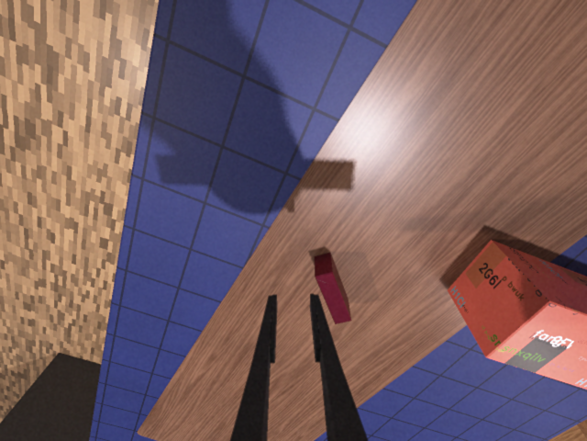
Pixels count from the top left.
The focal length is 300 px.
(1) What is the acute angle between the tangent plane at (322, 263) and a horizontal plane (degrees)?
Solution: Roughly 90°
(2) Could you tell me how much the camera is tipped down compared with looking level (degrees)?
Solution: Roughly 60°
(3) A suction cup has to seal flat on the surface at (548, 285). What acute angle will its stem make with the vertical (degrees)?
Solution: Roughly 90°
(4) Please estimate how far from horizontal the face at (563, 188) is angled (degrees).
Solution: Roughly 0°
